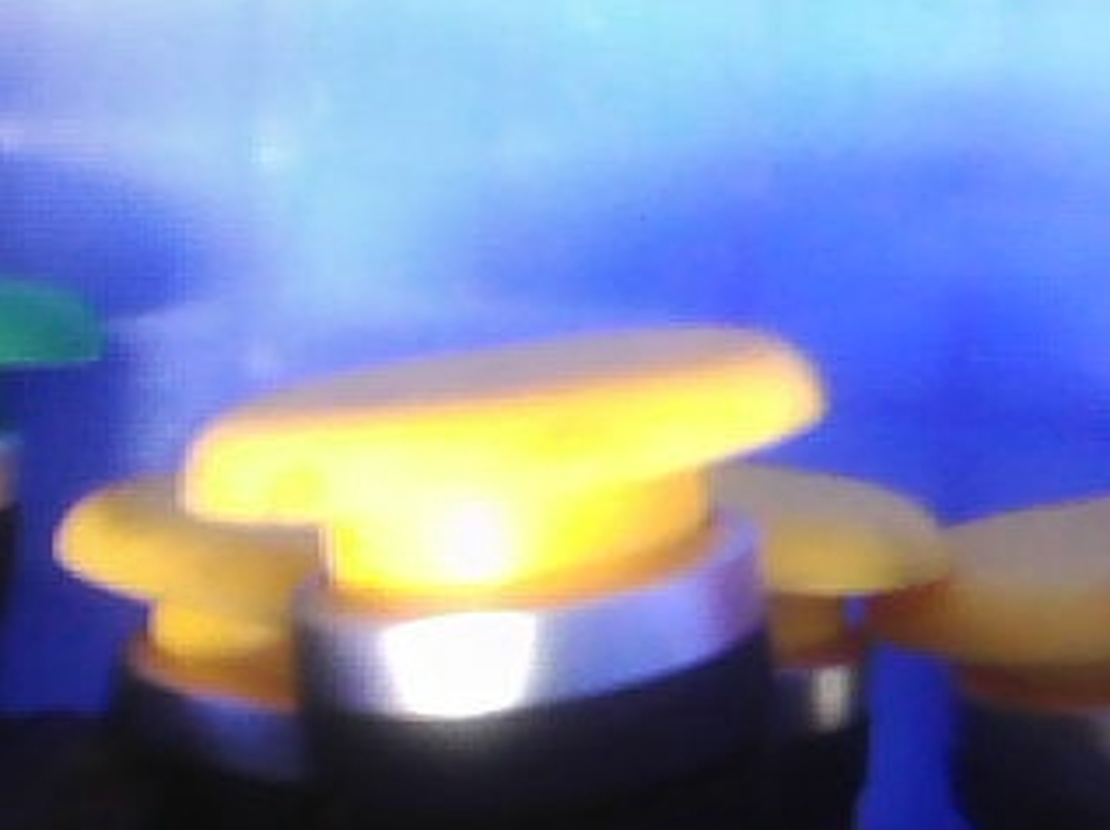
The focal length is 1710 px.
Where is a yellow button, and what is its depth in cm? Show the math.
Pixel: (537, 467)
Opposite edges: (207, 517), (793, 433)
Apparent size = √((793 − 207)² + (517 − 433)²) = 592 px
True size ≈ 3.4 cm
Depth = focal length × true size / apparent size = 1710 × 3.4 / 592 = 9.8 cm
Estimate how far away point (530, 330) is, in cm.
15.8
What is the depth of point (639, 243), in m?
0.158
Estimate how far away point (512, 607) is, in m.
0.095
